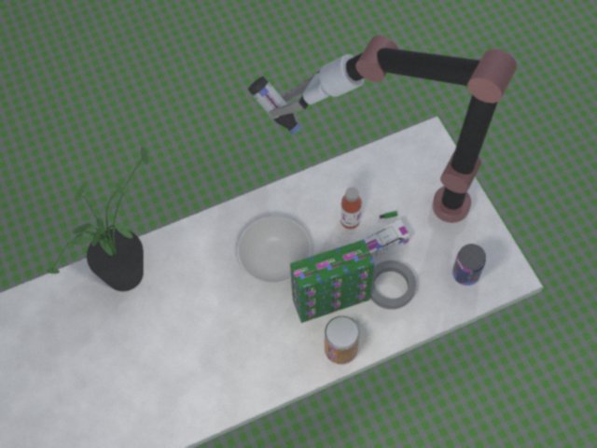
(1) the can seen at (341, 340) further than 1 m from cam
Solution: Yes.
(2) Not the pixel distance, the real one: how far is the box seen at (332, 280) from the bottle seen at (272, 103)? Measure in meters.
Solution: 0.50
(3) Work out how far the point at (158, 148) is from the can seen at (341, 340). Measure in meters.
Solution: 1.45
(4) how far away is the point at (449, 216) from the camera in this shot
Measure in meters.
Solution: 2.13
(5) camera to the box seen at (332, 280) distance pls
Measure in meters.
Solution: 1.90
